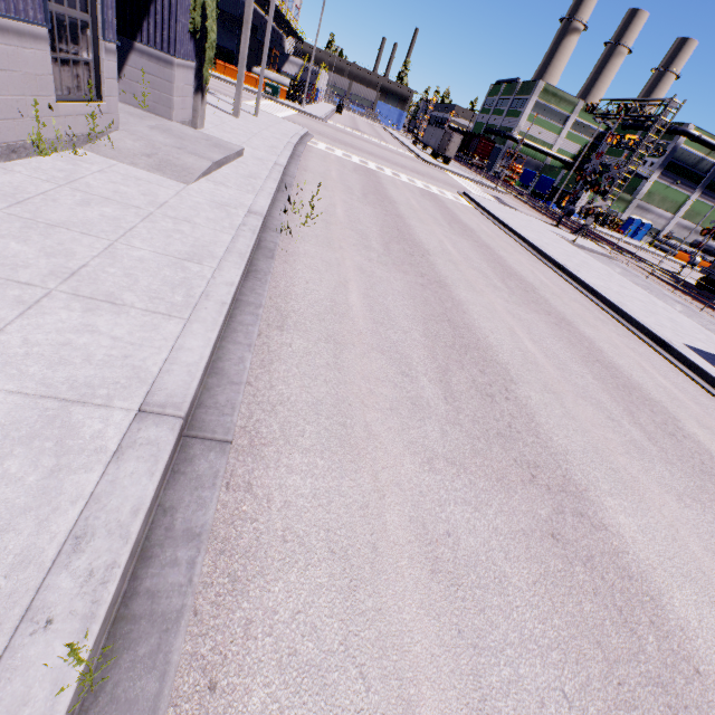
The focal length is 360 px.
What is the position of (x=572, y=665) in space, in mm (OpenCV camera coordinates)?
(1577, 2257, 2621)

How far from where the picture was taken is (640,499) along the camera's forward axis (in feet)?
14.6

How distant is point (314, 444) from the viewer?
3.44 m

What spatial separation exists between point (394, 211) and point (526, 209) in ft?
91.3

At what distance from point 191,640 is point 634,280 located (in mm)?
24479

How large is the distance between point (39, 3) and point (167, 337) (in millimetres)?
5918

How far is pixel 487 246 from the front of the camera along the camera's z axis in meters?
13.9

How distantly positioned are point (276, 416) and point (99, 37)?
324 inches

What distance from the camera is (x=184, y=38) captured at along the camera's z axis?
31.8ft

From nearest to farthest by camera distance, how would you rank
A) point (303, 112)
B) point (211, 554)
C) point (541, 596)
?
point (211, 554) → point (541, 596) → point (303, 112)

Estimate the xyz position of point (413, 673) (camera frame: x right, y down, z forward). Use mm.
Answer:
(357, 1998, 2264)

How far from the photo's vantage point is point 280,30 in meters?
59.0

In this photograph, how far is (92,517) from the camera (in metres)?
2.09

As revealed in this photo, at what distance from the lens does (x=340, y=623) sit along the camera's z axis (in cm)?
234

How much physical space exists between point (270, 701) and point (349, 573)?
2.73 ft

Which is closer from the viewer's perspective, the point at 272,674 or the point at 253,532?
the point at 272,674

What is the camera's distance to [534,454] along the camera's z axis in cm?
447

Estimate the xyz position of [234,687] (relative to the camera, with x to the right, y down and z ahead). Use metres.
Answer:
(-0.67, 1.79, 1.94)

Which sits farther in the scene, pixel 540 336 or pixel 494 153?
pixel 494 153

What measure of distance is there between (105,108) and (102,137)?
1.81 ft

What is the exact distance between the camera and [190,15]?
966cm

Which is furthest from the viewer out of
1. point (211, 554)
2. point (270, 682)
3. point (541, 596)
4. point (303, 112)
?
point (303, 112)
